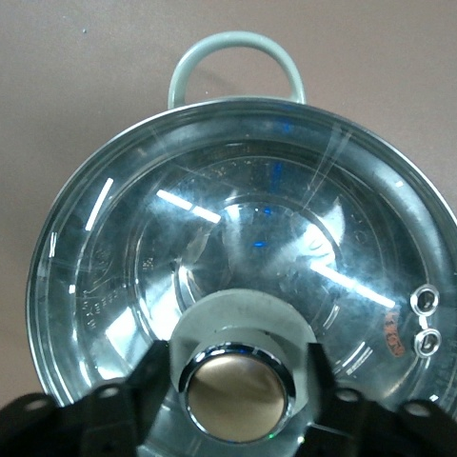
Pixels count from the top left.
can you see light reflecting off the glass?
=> yes, there are bright reflections on the glass.
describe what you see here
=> a pot with a clear glass lid sits on a plain brownish surface, with black gripper fingers on either side of the lid's knob.
Quick check: the lid knob near [239, 385] wider than 2 cm?
=> yes
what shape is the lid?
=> the lid is round.
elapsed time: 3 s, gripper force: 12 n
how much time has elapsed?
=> 3 s have elapsed.
